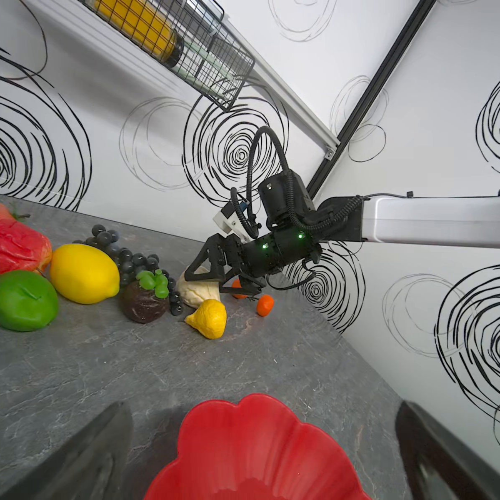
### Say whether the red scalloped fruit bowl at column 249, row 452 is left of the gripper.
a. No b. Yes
b

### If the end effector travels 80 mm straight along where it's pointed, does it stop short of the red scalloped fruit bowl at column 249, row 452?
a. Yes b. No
a

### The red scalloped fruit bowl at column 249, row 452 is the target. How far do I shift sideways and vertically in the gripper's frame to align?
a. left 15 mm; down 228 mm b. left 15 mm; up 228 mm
a

